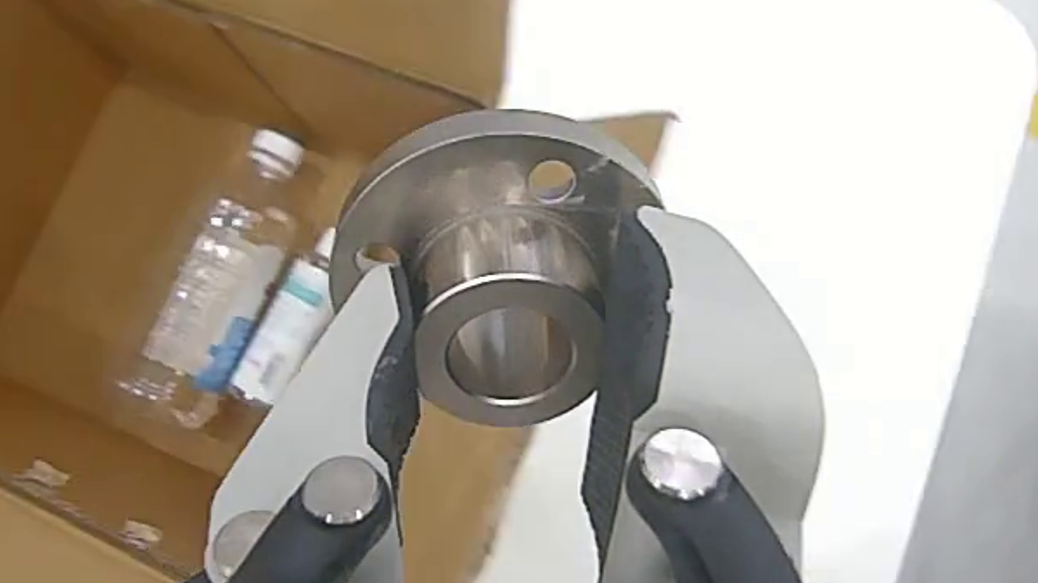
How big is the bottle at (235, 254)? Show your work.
True span ≈ 19.1 cm
Endpoints: (155, 421), (291, 139)
Span in the image = √((291 − 155)² + (421 − 139)²) = 313 px
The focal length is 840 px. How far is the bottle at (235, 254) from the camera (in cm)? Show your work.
Depth = focal length × true span / span in the image = 840 × 19.1 / 313 = 51.3 cm
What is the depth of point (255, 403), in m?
0.479
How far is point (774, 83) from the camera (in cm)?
51.3
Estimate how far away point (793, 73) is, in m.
0.513
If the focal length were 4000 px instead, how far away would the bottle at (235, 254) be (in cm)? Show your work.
Depth = focal length × true span / span in the image = 4000 × 19.1 / 313 = 244.1 cm
